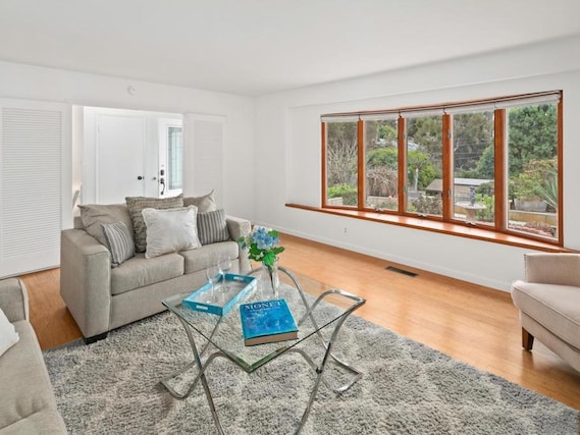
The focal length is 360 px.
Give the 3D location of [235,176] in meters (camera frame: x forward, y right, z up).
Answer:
(6.40, -0.96, 0.73)

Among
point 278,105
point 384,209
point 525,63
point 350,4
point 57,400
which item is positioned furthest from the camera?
point 278,105

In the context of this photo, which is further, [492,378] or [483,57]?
[483,57]

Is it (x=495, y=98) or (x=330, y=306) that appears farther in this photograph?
(x=495, y=98)

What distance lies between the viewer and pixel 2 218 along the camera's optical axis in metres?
3.99

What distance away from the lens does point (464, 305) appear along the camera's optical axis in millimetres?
3210

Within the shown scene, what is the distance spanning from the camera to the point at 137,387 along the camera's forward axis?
2.05 m

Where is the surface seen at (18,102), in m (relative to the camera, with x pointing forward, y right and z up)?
(3.98, -2.96, 1.26)

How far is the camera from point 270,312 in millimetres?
1875

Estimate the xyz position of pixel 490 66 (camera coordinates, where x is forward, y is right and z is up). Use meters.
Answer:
(3.56, 2.05, 1.54)

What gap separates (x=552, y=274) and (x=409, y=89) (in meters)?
2.73

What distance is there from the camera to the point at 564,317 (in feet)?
6.34

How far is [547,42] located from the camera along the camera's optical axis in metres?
3.16

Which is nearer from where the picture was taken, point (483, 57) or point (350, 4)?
point (350, 4)

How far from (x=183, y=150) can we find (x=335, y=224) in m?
2.64

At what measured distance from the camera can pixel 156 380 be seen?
2115 millimetres

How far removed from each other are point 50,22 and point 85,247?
71.2 inches

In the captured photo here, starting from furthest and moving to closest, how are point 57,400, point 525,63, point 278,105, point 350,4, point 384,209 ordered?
point 278,105 → point 384,209 → point 525,63 → point 350,4 → point 57,400

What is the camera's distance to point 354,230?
16.6 feet

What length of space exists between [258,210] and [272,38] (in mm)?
3812

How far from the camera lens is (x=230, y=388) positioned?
2037 millimetres

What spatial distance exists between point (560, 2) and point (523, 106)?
1392 millimetres

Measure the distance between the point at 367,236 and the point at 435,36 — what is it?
103 inches
